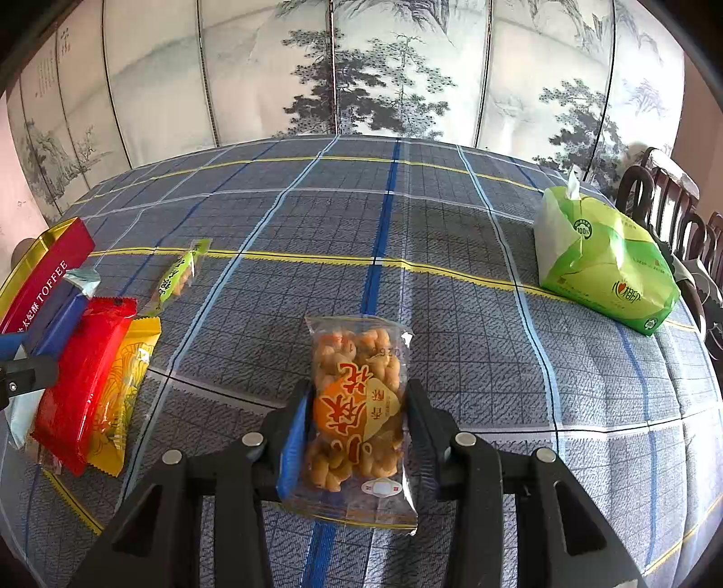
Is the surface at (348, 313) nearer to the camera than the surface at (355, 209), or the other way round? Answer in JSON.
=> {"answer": "surface at (348, 313)"}
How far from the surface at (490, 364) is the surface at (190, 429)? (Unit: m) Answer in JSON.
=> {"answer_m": 0.158}
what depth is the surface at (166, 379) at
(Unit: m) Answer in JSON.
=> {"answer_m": 0.128}
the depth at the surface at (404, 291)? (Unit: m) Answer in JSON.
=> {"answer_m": 0.168}
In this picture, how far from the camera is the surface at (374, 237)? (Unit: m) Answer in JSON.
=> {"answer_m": 0.205}
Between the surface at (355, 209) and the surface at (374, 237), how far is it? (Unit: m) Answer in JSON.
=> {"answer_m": 0.047}
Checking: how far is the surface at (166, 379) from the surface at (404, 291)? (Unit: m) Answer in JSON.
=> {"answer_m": 0.152}
